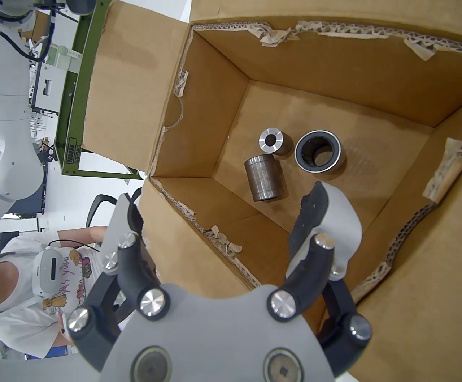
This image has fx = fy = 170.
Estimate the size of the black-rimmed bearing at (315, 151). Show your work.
Actual size ≈ 5.2 cm
Edges: (294, 154), (341, 149)
Apparent size = √((341 - 294)² + (154 - 149)²) = 47 px
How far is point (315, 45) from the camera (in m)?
0.145
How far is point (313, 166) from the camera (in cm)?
20.4
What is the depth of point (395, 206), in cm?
17.4
